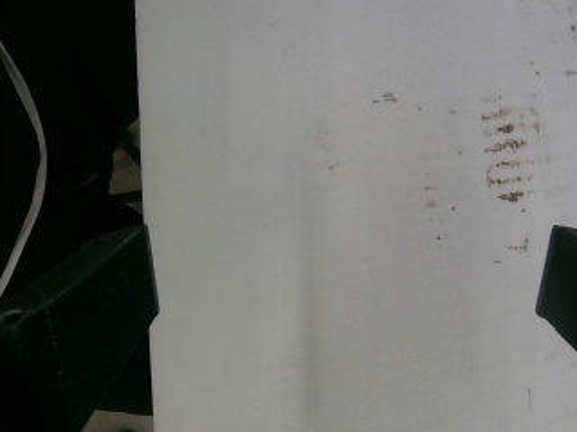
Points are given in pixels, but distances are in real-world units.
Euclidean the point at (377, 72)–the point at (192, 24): 13 centimeters
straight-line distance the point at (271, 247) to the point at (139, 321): 17 centimeters
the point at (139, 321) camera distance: 8 centimeters
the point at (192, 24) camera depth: 26 centimeters
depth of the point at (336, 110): 25 centimeters
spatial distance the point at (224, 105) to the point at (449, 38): 16 centimeters
